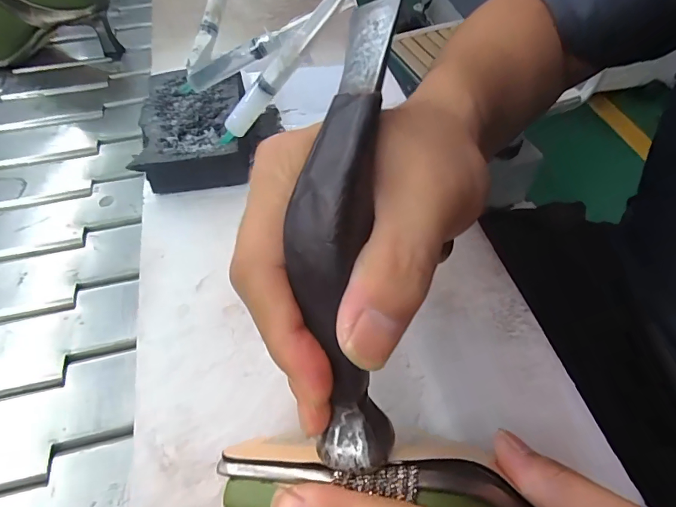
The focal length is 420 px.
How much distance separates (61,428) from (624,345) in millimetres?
536

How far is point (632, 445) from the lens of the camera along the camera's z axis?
43.6 cm

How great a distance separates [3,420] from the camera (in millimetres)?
296

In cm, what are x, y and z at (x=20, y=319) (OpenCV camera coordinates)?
(-25.2, 5.2, 34.0)

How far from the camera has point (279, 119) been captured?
0.393m

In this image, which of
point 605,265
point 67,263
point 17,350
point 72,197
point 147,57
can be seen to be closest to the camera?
point 17,350

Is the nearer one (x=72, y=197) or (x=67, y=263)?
(x=67, y=263)

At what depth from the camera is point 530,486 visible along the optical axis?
0.549ft

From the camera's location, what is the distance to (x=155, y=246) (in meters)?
0.310

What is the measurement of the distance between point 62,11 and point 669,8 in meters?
0.608

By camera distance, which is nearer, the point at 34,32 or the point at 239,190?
the point at 239,190

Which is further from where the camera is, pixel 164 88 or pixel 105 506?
pixel 164 88

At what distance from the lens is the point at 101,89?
1.722ft

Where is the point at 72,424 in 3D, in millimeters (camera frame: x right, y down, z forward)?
(-180, 115, 291)

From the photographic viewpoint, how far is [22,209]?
1.339 ft

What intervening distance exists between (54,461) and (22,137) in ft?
1.201

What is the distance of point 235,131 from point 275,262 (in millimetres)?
211

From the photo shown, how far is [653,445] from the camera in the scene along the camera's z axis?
0.424 meters

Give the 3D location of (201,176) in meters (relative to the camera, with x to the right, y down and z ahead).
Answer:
(-0.107, -0.061, 0.330)

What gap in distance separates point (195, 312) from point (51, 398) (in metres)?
0.129

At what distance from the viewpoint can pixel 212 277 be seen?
0.295 metres

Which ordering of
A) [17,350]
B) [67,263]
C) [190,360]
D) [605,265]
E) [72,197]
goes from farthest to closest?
[605,265]
[72,197]
[67,263]
[17,350]
[190,360]

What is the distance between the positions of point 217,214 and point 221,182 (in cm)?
2.8
